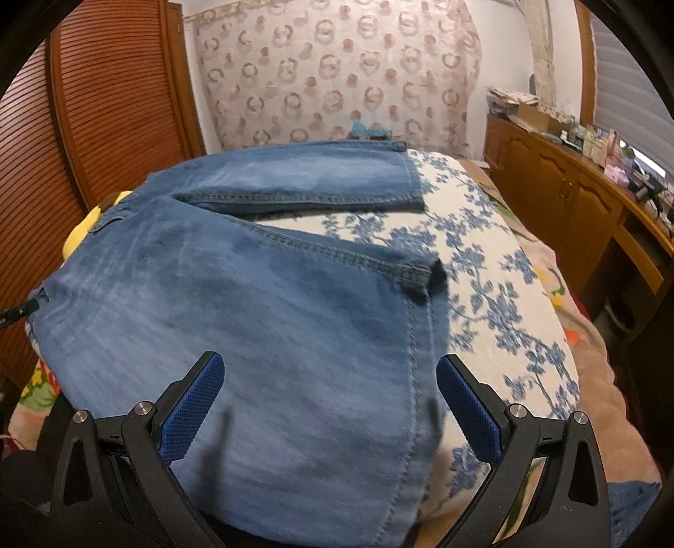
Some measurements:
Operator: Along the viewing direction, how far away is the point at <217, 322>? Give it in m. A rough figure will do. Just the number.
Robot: 0.15
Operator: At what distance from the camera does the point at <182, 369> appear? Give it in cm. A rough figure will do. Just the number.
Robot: 13
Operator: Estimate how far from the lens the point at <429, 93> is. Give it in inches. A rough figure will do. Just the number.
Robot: 61
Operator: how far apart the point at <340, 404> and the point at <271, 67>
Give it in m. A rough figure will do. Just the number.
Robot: 2.32
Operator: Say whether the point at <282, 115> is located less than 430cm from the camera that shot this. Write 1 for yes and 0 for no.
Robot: 1
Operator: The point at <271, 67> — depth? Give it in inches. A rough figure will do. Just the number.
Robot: 60
